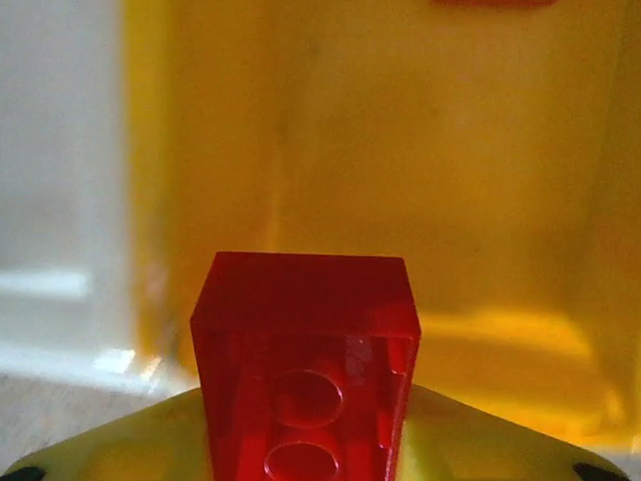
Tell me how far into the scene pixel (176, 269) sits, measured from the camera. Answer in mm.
99

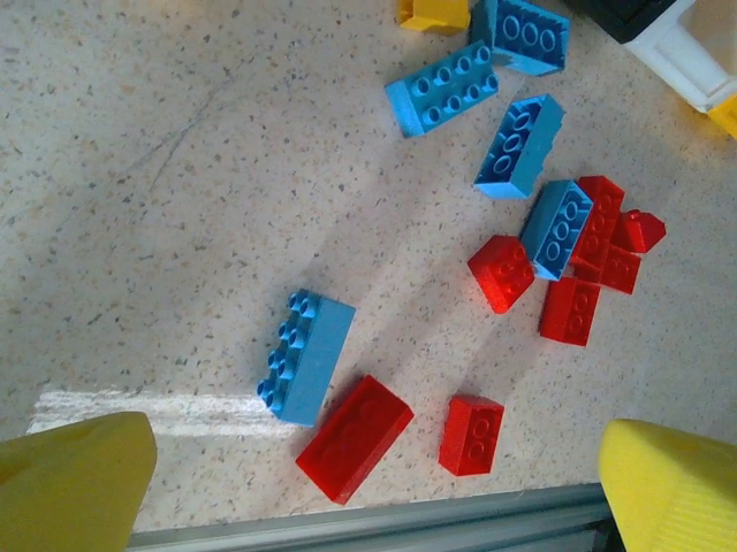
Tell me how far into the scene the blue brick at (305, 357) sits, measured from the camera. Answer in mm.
217

